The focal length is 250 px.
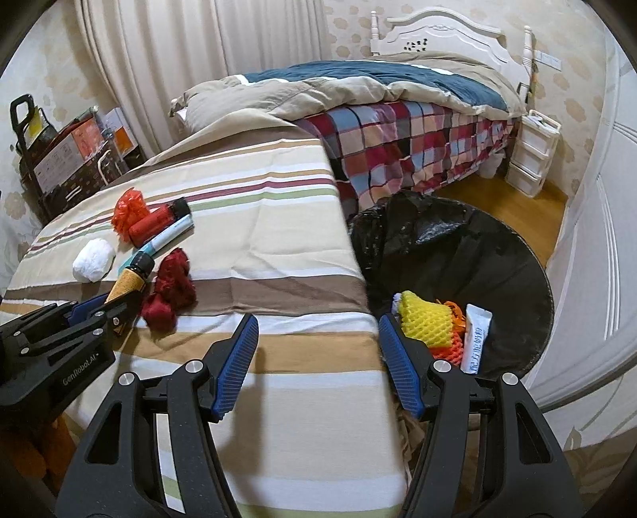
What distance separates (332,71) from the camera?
0.548 m

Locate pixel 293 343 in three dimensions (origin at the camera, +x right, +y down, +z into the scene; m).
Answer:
(-0.014, 0.046, 0.126)

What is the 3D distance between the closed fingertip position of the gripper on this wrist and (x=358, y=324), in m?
0.021

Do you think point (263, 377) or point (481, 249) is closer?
point (263, 377)

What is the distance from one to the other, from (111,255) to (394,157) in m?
0.674

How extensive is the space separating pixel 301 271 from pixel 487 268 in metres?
0.282

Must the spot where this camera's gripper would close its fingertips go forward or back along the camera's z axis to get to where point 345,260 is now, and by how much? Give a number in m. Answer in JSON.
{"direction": "forward", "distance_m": 0.034}

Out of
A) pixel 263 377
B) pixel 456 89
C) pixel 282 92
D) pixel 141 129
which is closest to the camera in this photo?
pixel 263 377

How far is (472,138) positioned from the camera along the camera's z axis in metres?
0.839

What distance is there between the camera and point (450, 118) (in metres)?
0.688

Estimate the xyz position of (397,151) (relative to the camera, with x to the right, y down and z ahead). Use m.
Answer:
(0.218, -0.296, 0.622)

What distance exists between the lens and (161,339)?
132mm

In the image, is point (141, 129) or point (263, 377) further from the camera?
point (141, 129)

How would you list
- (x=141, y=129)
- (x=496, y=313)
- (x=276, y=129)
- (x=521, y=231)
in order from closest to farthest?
(x=496, y=313) < (x=276, y=129) < (x=521, y=231) < (x=141, y=129)

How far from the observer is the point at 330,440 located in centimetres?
9.1

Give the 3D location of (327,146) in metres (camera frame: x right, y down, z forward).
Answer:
(0.018, -0.235, 0.488)

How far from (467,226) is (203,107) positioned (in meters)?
0.664

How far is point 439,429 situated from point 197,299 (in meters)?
0.156

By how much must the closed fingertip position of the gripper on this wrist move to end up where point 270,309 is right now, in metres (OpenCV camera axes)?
(-0.030, -0.006, 0.013)

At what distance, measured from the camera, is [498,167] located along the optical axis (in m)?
1.348

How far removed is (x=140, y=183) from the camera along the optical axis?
31.3 centimetres

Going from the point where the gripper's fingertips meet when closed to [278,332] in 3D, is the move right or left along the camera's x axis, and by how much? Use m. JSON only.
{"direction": "left", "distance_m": 0.024}

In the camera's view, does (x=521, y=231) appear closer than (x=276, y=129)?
No

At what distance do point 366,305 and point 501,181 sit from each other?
5.956 ft

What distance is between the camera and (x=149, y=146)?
1413 millimetres

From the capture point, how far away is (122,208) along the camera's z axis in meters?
0.190
